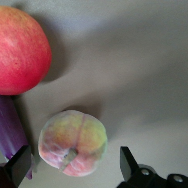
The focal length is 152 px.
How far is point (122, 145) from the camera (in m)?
0.23
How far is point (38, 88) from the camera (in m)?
0.20
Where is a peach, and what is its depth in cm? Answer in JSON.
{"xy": [72, 143], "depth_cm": 15.0}
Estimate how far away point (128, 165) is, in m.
0.12
